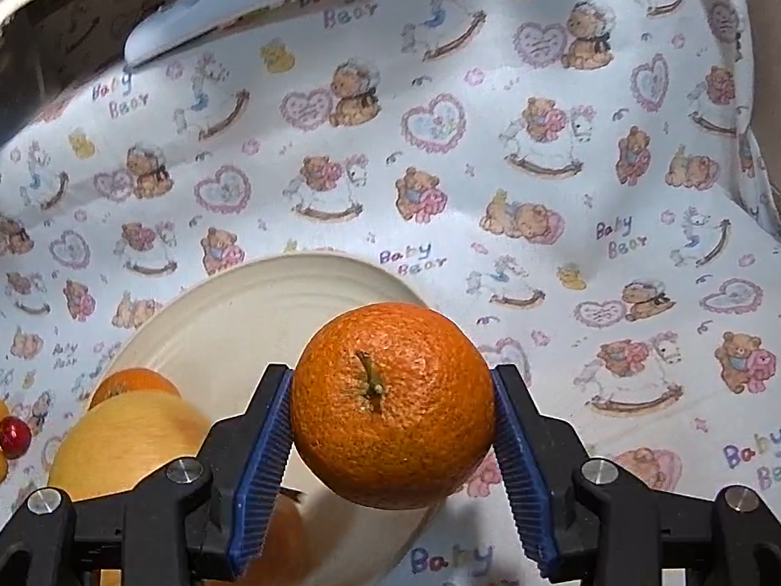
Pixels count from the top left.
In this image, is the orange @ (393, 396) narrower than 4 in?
yes
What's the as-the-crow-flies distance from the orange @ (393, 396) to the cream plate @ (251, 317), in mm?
180 mm
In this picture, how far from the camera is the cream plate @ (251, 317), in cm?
25.9 cm
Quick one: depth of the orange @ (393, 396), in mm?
96 mm
